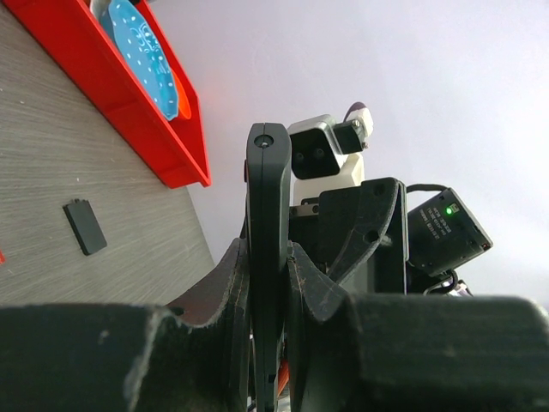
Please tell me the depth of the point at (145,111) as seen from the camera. 470 mm
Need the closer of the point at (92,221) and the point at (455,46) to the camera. the point at (92,221)
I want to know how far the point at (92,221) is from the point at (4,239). 109 mm
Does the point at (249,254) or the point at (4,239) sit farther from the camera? the point at (4,239)
